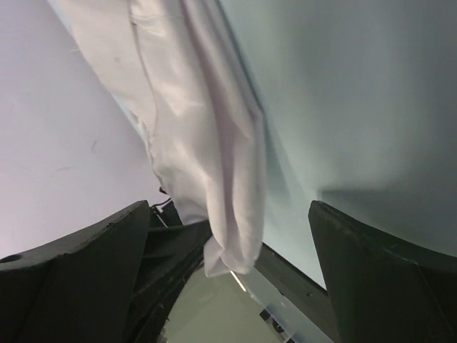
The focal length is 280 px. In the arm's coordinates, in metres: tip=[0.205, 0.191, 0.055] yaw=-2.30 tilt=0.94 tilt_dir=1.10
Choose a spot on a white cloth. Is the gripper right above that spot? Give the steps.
White cloth: at (162, 53)
Going straight down, the gripper lands at: (267, 177)
Gap right in the image: about -0.081 m
Gap up in the image: about 0.036 m
Image right, in the arm's axes = (cos(yaw), sin(yaw)) = (cos(-2.30), sin(-2.30)) = (-0.666, -0.746)
Image up, in the arm's axes = (-sin(yaw), cos(yaw)) = (0.746, -0.666)
Move = gap right * image right + gap up * image up = -0.081 * (-0.666, -0.746) + 0.036 * (0.746, -0.666) = (0.081, 0.036) m
New position = tip + move = (0.205, 0.191) + (0.081, 0.036) = (0.286, 0.227) m
Distance to move = sqrt(0.081^2 + 0.036^2) = 0.089 m
Lined up (within 0.02 m)? 0.089 >= 0.02, so no
